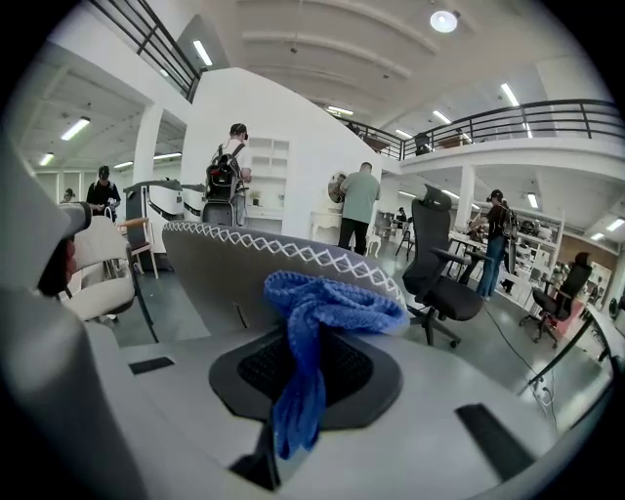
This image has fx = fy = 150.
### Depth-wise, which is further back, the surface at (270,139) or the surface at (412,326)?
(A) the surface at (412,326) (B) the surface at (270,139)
B

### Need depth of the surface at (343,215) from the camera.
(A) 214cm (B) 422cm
A

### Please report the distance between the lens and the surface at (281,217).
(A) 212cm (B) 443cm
A

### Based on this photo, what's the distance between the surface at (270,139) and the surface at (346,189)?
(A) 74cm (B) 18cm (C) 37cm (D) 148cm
D

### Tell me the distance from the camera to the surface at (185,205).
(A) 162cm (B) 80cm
A

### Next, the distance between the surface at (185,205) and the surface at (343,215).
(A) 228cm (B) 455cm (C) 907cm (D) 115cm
A

